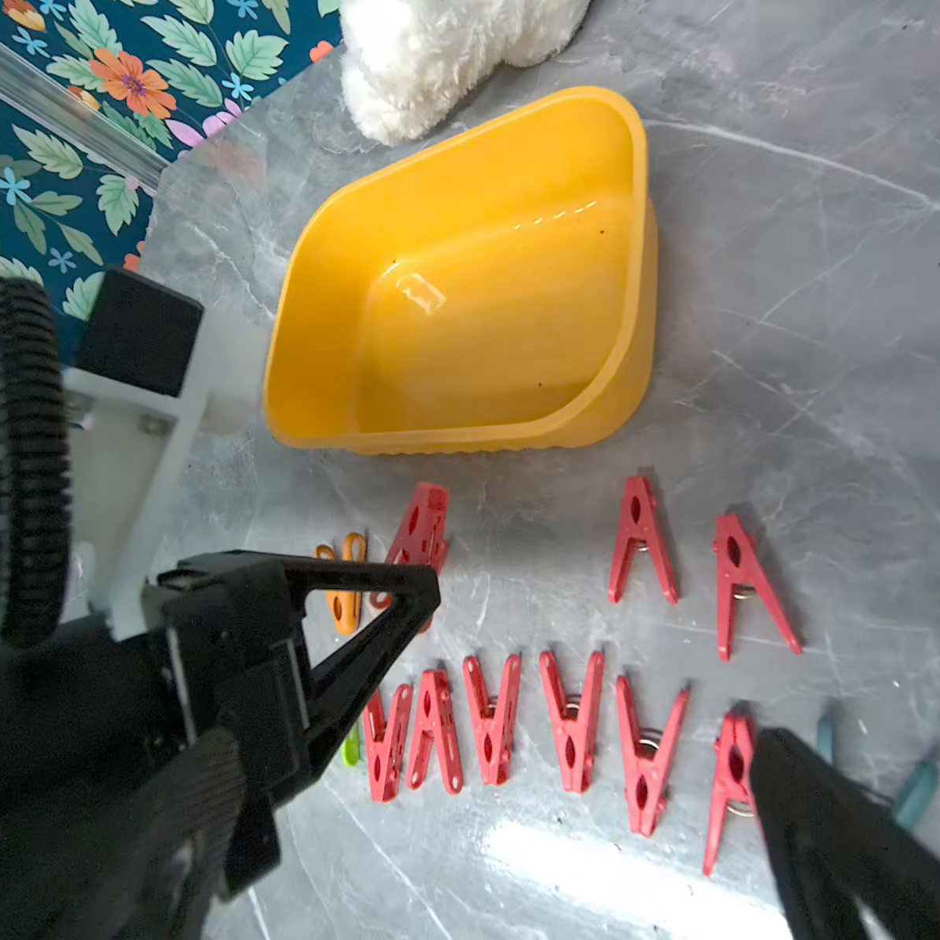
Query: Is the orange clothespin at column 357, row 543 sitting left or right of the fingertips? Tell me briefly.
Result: For the orange clothespin at column 357, row 543, it's left.
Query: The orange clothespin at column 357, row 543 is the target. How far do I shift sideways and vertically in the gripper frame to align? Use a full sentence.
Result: The gripper should go 80 mm to the left and 112 mm down.
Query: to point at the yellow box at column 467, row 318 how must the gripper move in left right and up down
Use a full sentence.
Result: Move the gripper 9 mm to the left and 12 mm up.
